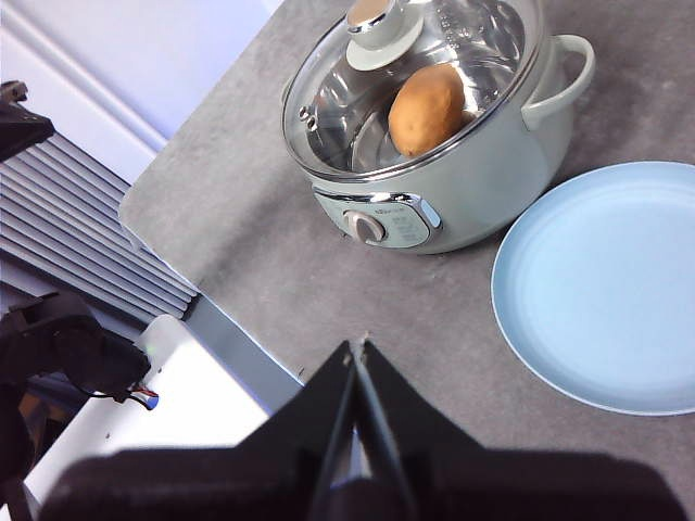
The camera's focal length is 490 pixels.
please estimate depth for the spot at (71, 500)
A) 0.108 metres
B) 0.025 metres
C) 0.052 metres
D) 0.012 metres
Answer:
C
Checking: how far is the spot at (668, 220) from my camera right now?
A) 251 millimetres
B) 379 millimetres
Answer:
B
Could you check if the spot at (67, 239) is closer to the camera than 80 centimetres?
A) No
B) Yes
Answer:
A
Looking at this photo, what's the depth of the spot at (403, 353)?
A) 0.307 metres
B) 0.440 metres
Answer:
B
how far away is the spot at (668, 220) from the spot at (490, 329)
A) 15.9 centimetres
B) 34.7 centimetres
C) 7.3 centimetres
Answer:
A
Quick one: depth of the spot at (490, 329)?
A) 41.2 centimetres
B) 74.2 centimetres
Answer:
A
